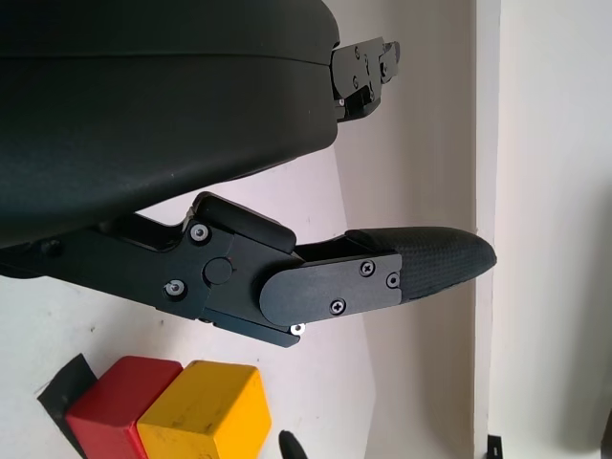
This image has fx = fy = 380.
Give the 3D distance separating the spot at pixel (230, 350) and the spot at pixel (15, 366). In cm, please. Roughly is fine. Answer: 18
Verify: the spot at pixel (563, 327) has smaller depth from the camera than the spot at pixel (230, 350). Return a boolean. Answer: false
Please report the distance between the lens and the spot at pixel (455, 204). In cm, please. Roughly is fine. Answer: 55
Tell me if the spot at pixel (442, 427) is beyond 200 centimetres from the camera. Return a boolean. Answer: false
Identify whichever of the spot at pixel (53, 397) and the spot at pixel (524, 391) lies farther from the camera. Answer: spot at pixel (524, 391)
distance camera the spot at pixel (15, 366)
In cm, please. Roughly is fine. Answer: 16
